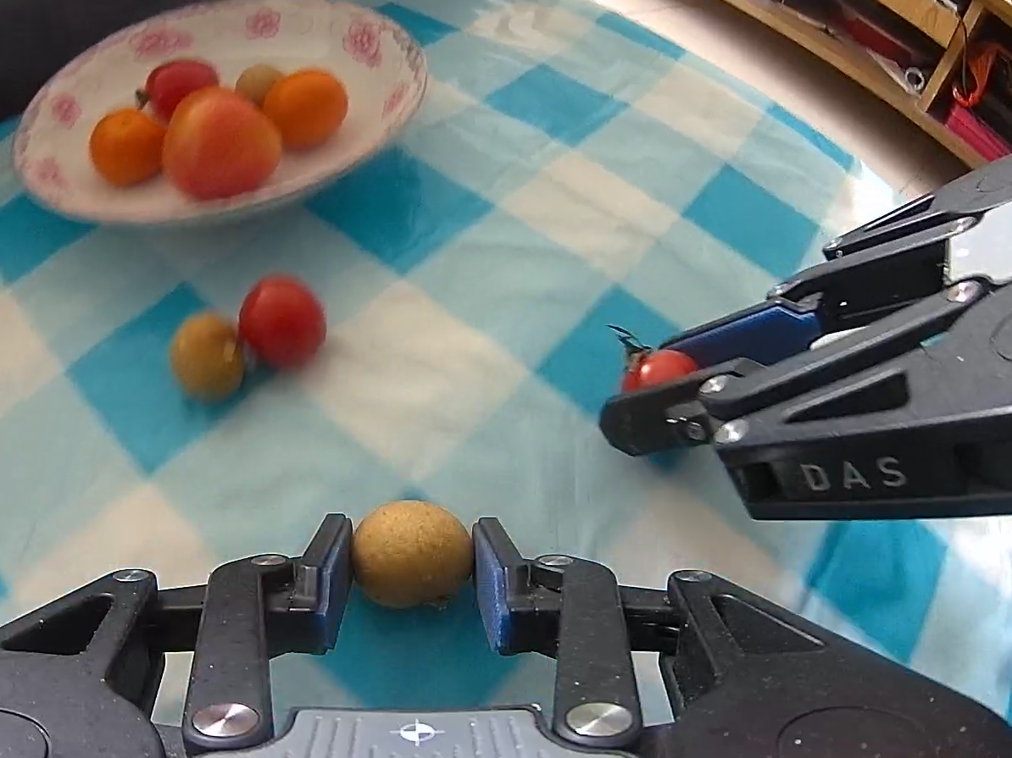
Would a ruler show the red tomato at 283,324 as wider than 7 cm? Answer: No.
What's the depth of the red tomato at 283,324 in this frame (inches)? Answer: 7.4 in.
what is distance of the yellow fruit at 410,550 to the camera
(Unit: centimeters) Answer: 13.7 cm.
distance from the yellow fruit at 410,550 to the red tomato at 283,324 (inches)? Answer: 3.3 in.
